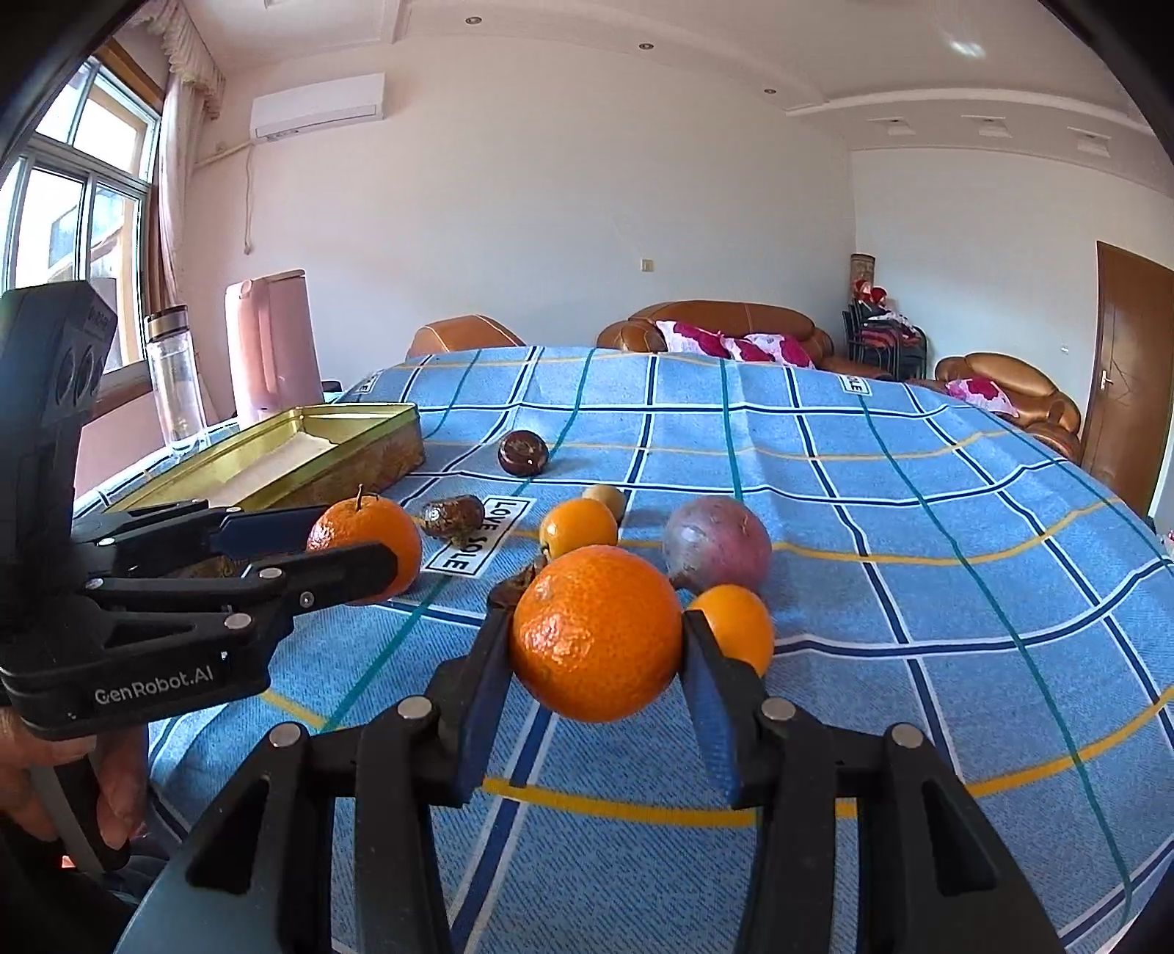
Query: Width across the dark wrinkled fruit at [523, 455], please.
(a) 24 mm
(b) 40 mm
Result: b
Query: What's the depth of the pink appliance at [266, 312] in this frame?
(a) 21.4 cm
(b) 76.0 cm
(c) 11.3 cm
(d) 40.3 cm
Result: d
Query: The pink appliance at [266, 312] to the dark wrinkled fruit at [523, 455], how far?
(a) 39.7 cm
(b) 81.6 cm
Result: a
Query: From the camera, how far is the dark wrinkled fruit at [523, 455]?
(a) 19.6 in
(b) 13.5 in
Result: b
